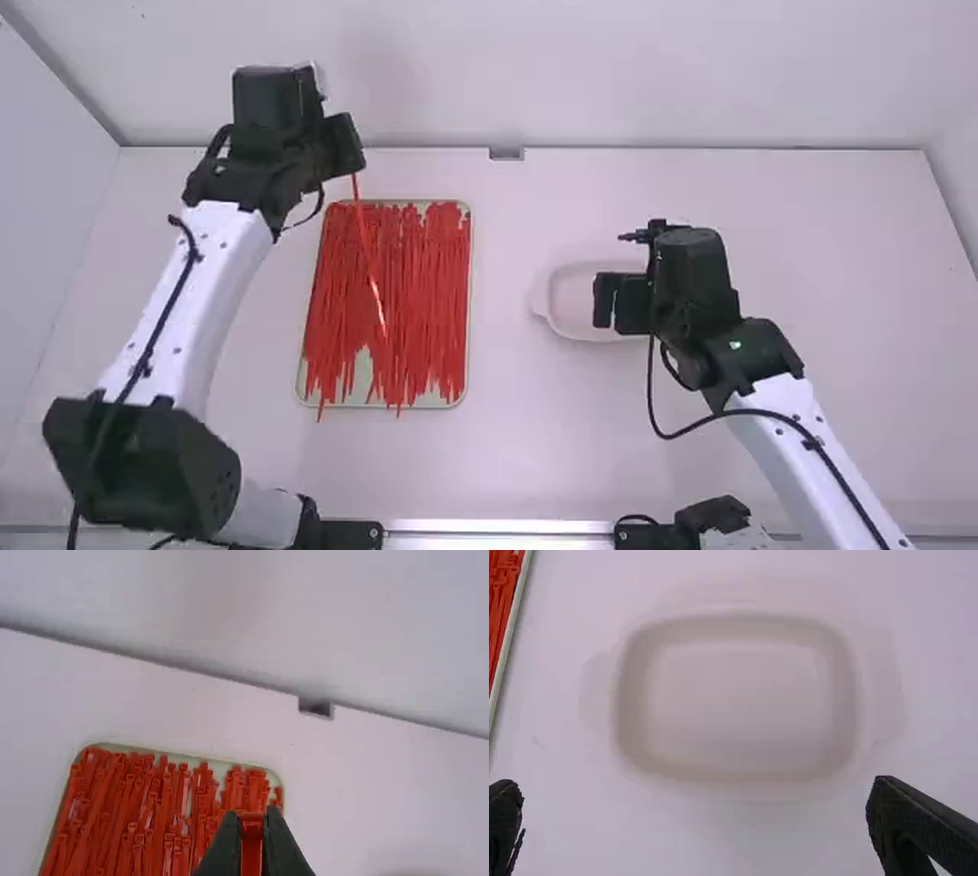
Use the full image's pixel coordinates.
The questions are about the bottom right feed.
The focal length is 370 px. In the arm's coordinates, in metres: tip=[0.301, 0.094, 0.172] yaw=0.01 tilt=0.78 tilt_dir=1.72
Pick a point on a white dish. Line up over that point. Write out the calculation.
White dish: at (735, 626)
Where the gripper would land: (733, 789)
Error right in the picture ≈ 0.006 m
Error up in the picture ≈ 0.131 m
Picture right, in the arm's axes = (cos(yaw), sin(yaw)) = (cos(0.01), sin(0.01)) = (1.000, 0.010)
Picture up, in the arm's axes = (-sin(yaw), cos(yaw)) = (-0.010, 1.000)
Move = error right · picture right + error up · picture up = 0.006 · (1.000, 0.010) + 0.131 · (-0.010, 1.000) = (0.005, 0.131) m
Goal = tip + move = (0.301, 0.094) + (0.005, 0.131) = (0.306, 0.225) m
Length of the move = √(0.005² + 0.131²) = 0.131 m
Lined up before moving (within 0.02 m)? 0.131 ≥ 0.02, so no
